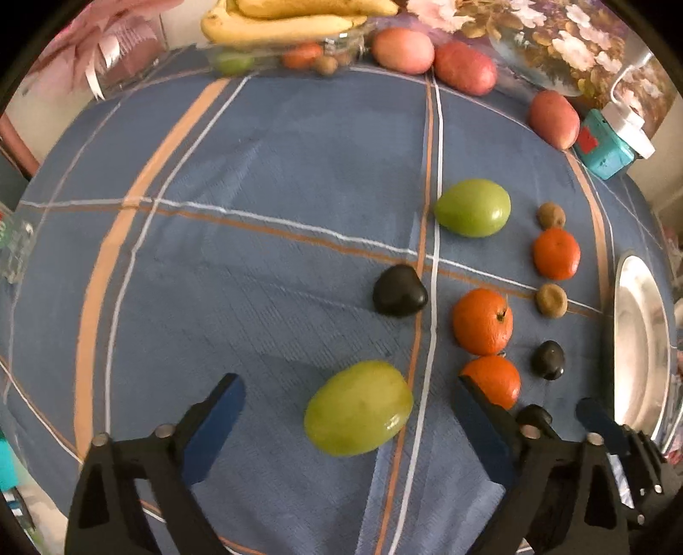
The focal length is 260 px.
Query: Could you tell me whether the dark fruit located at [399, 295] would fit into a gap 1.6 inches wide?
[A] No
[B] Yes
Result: [B] Yes
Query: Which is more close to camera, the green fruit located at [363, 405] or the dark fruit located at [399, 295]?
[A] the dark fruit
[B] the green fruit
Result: [B] the green fruit
